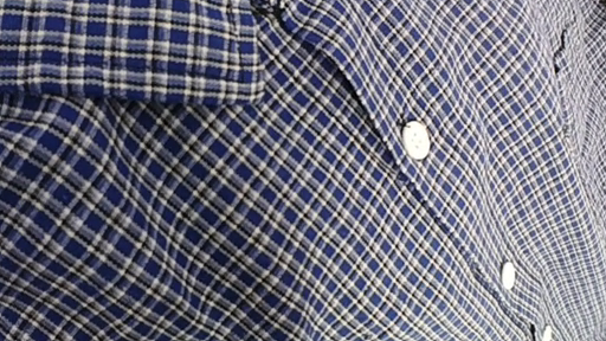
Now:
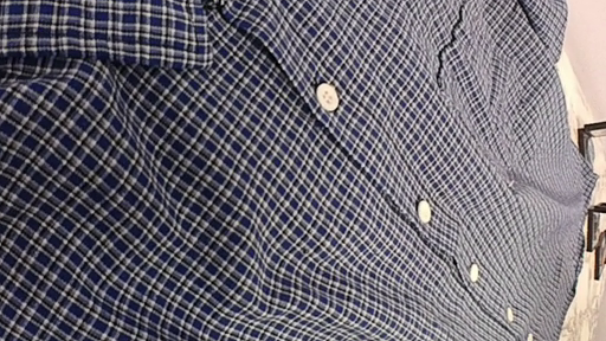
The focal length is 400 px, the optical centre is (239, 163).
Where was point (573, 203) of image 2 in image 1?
out of view
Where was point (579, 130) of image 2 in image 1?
out of view
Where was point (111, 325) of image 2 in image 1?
out of view
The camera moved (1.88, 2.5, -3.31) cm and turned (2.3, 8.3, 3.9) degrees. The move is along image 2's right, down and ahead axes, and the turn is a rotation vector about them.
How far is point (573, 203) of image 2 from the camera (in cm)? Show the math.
In image 1: out of view, so can't triangulate
Depth by eye: about 41.6 cm
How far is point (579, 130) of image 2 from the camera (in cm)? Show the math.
In image 1: out of view, so can't triangulate
Depth by eye: about 44.8 cm
